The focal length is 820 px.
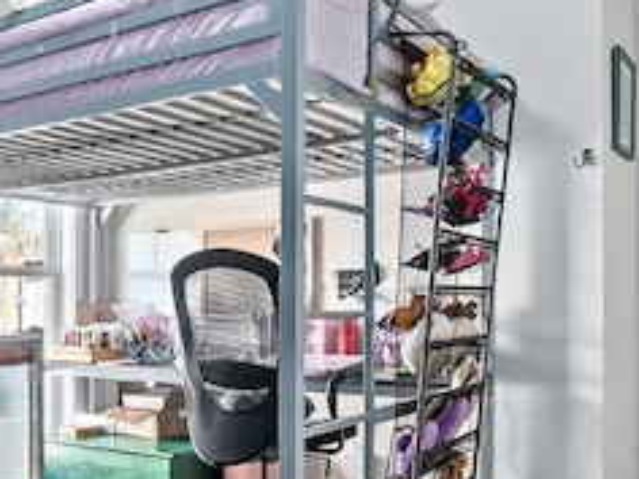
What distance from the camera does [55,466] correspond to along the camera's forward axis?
355 cm

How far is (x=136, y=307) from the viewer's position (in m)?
3.92

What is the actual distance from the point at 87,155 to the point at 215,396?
1.04 meters

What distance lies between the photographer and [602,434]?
295cm

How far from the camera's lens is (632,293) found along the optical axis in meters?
3.46

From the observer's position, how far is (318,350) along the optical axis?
11.7ft

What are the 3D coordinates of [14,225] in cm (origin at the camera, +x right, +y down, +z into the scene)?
(-152, -7, 394)

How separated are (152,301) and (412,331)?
1967 millimetres

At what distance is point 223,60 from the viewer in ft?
6.66

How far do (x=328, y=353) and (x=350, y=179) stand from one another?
756 millimetres

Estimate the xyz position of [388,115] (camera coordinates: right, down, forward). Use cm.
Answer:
(17, -33, 238)

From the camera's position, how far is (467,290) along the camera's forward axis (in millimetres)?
2603

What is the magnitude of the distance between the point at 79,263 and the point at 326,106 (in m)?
2.14

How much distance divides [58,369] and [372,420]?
1586 mm

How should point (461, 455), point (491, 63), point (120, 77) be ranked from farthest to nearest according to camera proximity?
point (491, 63) > point (461, 455) > point (120, 77)

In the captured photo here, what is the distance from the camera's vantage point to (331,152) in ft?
10.2

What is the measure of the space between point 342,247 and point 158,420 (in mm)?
1126

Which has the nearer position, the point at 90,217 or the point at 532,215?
the point at 532,215

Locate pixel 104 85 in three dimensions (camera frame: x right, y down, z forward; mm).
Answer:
(-591, -415, 2229)

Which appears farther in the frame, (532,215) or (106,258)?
(106,258)

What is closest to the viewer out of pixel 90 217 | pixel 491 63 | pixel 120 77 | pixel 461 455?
pixel 120 77

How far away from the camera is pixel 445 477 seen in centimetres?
261

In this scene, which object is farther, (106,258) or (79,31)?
(106,258)
